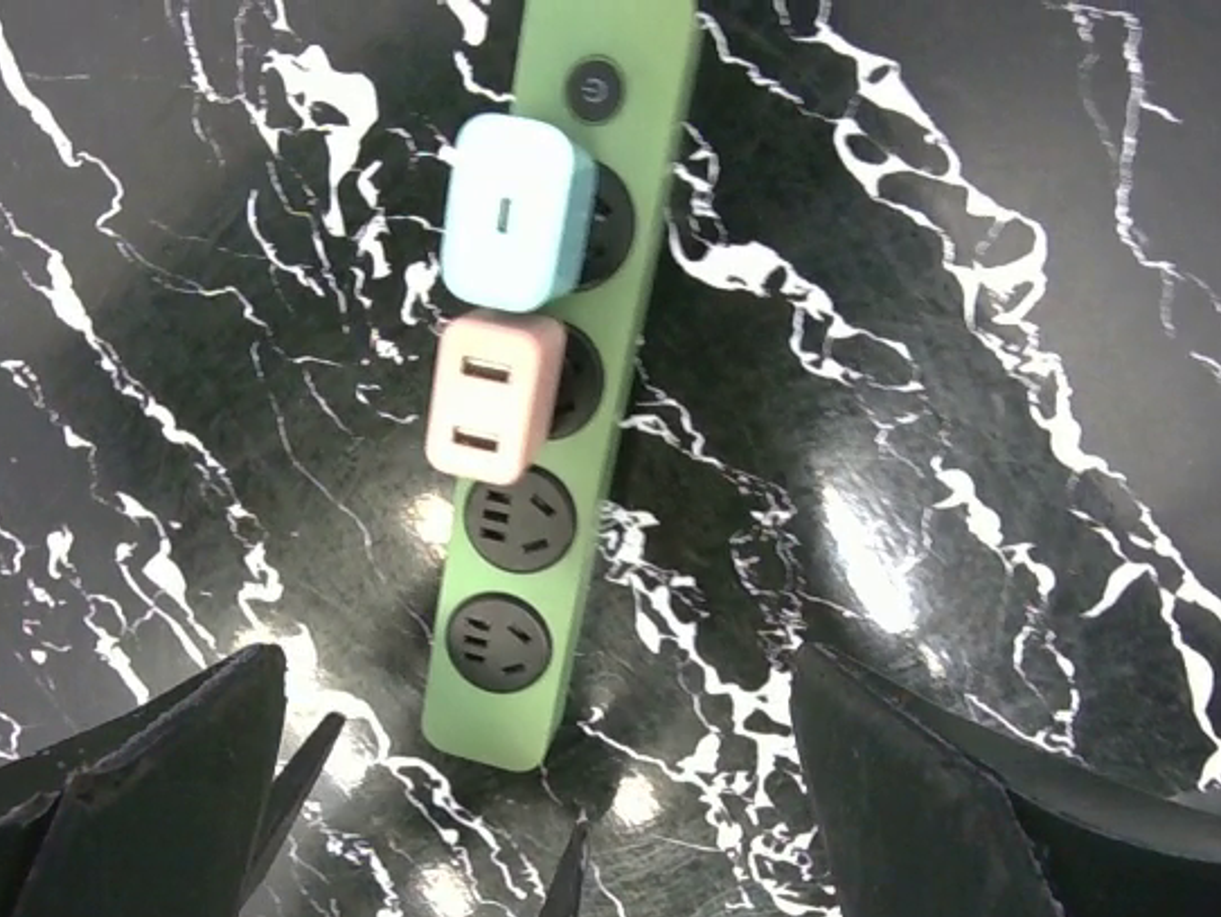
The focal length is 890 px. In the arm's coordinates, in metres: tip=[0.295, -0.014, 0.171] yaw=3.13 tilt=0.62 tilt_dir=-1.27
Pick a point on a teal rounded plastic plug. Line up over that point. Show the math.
Teal rounded plastic plug: pixel (523, 181)
Spot straight below the gripper: (642, 476)
Gap right in the image ≈ -0.019 m
Gap up in the image ≈ 0.086 m
Image right, in the arm's axes = (cos(yaw), sin(yaw)) = (cos(3.13), sin(3.13)) = (-1.000, 0.012)
Image up, in the arm's axes = (-sin(yaw), cos(yaw)) = (-0.012, -1.000)
Move = gap right · image right + gap up · image up = -0.019 · (-1.000, 0.012) + 0.086 · (-0.012, -1.000) = (0.018, -0.086) m
Goal = tip + move = (0.295, -0.014) + (0.018, -0.086) = (0.313, -0.100) m
Distance to move = √(0.018² + (-0.086)²) = 0.088 m
Lined up before moving (within 0.02 m)? 0.088 ≥ 0.02, so no
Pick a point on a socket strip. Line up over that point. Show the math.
Socket strip: pixel (649, 39)
Spot straight below the gripper: (642, 476)
Gap right in the image ≈ 0.005 m
Gap up in the image ≈ 0.125 m
Image right, in the arm's axes = (cos(yaw), sin(yaw)) = (cos(3.13), sin(3.13)) = (-1.000, 0.012)
Image up, in the arm's axes = (-sin(yaw), cos(yaw)) = (-0.012, -1.000)
Move = gap right · image right + gap up · image up = 0.005 · (-1.000, 0.012) + 0.125 · (-0.012, -1.000) = (-0.007, -0.125) m
Goal = tip + move = (0.295, -0.014) + (-0.007, -0.125) = (0.288, -0.139) m
Distance to move = √((-0.007)² + (-0.125)²) = 0.125 m
Lined up before moving (within 0.02 m)? 0.125 ≥ 0.02, so no
